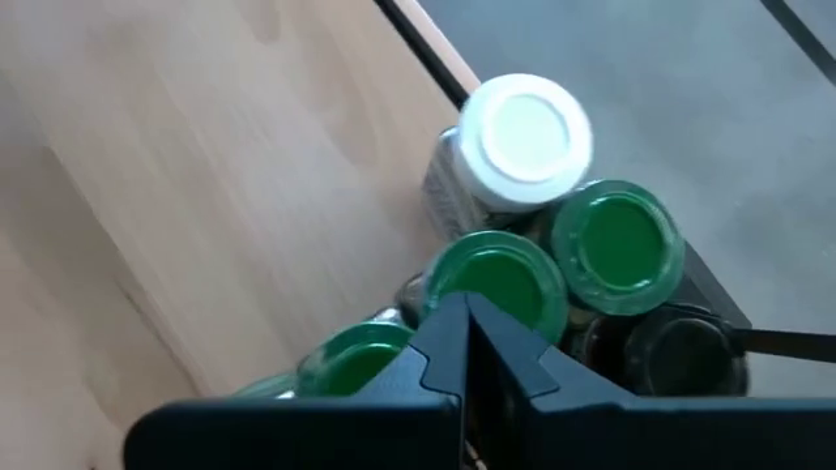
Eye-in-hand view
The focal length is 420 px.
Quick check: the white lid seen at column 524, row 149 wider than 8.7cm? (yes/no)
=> No
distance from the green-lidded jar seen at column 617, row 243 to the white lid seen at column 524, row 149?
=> ~4.2cm
